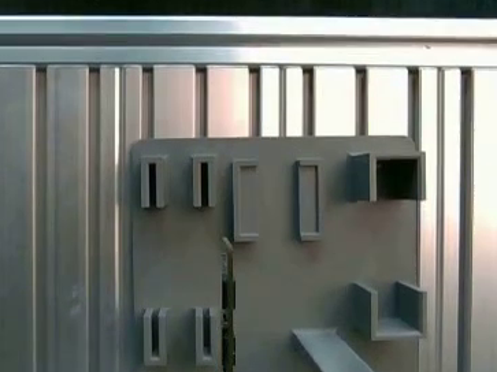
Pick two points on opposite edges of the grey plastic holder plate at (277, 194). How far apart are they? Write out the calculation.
Real size ≈ 20.6 cm
Opposite edges: (134, 285), (416, 283)
Size in the image = √((416 − 134)² + (285 − 283)²) = 282 px
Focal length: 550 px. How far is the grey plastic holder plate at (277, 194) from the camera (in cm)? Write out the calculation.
Depth = focal length × real size ÷ size in the image = 550 × 20.6 ÷ 282 = 40.2 cm
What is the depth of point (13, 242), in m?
0.401
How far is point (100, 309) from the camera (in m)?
0.402
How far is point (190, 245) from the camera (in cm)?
39.5
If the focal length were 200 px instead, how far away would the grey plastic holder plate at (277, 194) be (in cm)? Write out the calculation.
Depth = focal length × real size ÷ size in the image = 200 × 20.6 ÷ 282 = 14.6 cm
